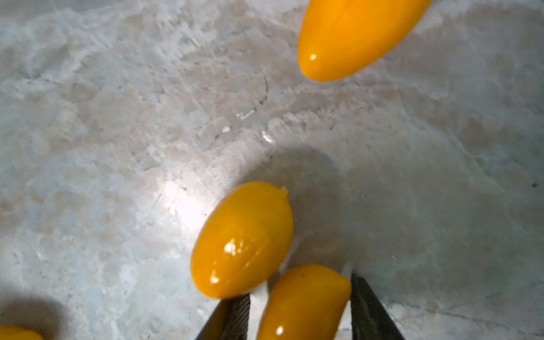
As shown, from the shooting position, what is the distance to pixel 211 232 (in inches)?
3.08

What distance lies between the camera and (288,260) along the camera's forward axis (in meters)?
0.099

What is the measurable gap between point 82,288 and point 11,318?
3.7 cm

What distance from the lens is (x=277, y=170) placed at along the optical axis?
0.089 metres

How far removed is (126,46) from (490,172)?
119 millimetres

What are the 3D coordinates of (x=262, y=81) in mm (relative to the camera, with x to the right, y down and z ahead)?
(-3, -26, 80)

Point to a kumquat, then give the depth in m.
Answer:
(297, 329), 0.082 m

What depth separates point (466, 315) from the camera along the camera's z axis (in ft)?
0.321

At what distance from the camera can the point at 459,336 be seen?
10.1 cm

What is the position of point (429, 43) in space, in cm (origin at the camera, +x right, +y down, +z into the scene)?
(4.5, -3.4, 7.0)

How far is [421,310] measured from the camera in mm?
100

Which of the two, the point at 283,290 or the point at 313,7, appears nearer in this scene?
the point at 313,7

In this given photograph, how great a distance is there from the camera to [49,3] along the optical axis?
0.265 ft

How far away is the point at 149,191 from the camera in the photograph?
0.098 m

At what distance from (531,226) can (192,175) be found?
11.3cm

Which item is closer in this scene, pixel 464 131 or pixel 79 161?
pixel 464 131

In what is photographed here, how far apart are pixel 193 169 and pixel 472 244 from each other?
97mm
